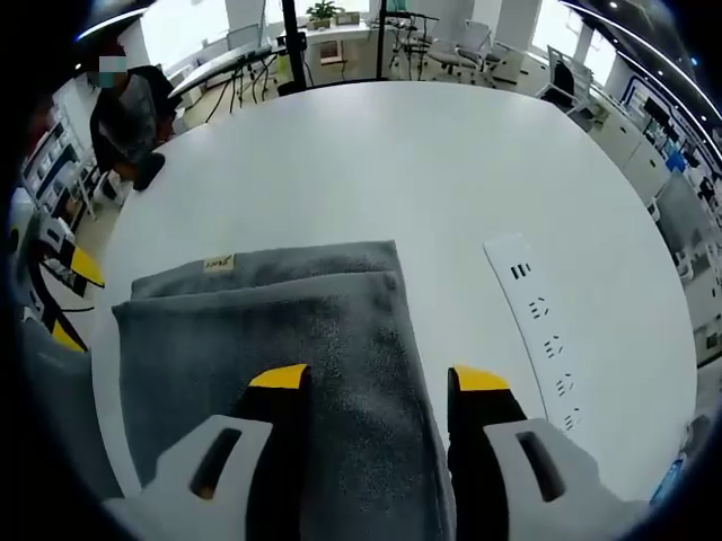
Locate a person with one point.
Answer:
[124,118]

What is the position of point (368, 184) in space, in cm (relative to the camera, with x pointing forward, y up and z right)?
(25.1, 8.5, -0.2)

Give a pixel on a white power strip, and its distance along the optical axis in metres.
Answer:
[539, 333], 0.169 metres

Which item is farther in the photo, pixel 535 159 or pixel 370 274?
pixel 535 159

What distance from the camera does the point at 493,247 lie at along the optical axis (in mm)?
212

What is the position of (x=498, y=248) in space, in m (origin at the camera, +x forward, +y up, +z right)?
(0.211, 0.013, 0.126)

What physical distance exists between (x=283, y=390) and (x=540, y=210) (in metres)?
0.32

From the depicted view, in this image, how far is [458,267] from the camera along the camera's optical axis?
0.20m

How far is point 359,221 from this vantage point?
8.92 inches

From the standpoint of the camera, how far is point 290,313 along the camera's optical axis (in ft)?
0.59

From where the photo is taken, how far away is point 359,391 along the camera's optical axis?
0.15m

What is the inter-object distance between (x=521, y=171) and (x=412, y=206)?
19.1 centimetres

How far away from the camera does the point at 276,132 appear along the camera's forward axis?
1.037 ft

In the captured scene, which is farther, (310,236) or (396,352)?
(310,236)

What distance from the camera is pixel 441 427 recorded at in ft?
0.46

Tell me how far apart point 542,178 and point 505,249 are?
17.2 cm

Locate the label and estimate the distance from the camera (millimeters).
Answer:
[219, 265], 202 millimeters

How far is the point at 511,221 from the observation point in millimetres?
228

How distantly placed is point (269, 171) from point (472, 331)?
28.6cm

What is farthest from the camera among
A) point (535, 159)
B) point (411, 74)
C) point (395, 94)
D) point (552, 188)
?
point (411, 74)
